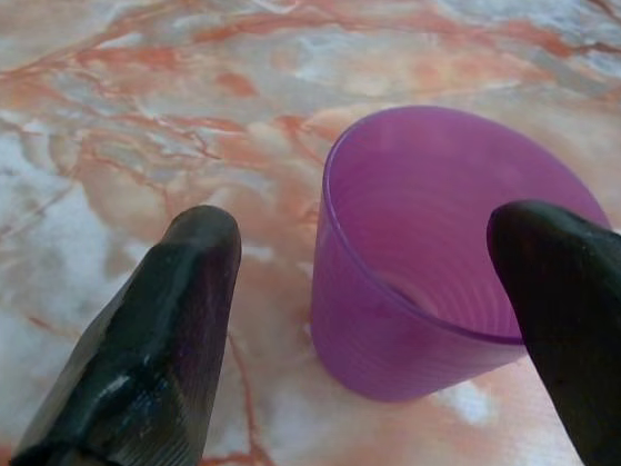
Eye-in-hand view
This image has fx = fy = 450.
Work out which of point (217, 199) and point (542, 50) is closer to the camera. point (217, 199)
Work out which of point (149, 214) and point (537, 164) is closer to the camera. point (537, 164)
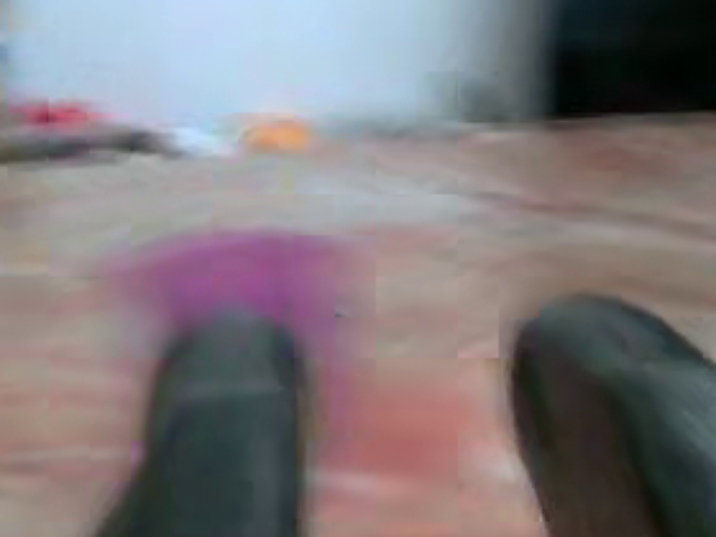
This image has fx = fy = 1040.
Work out which of point (6, 198) and point (638, 407) is closer to the camera. point (638, 407)
Work out which of point (543, 175) and point (54, 502) is closer to the camera. point (54, 502)
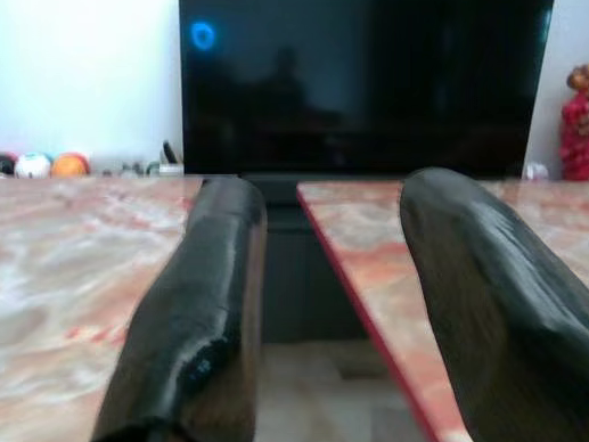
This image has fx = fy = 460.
Work out which of point (162, 246) and point (0, 435) is closer to the camera. point (0, 435)
Work out which of point (343, 201) and point (434, 284) is closer to the camera. point (434, 284)
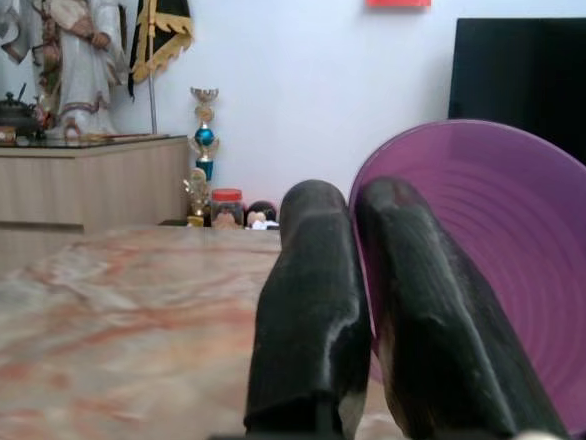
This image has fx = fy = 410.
Work out which of point (62, 25) and point (163, 60) is closer to the camera. point (62, 25)
Work out which of point (161, 413) and point (263, 334) is closer to the camera. point (263, 334)
